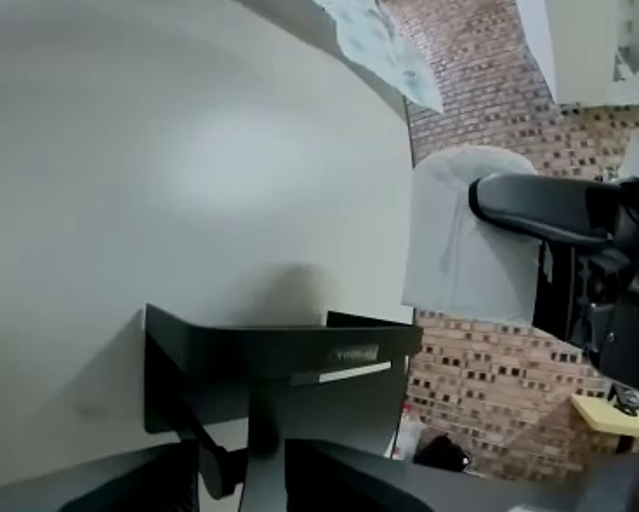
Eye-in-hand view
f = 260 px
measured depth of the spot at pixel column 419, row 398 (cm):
179
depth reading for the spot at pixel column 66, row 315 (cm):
11
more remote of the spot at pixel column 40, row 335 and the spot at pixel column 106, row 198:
spot at pixel column 106, row 198
